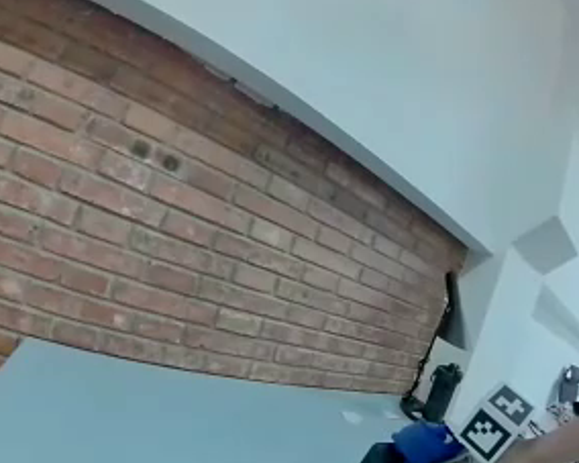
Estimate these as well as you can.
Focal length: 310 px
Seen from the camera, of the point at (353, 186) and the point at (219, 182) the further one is the point at (353, 186).
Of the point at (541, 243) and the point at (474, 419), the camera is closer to the point at (474, 419).
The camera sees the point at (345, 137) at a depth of 77 cm.
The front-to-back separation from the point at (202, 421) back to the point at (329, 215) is 35 cm.
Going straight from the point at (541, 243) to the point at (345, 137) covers 88 cm.
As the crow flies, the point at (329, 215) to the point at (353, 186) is 12 cm.
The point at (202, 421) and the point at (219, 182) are 51 cm apart.
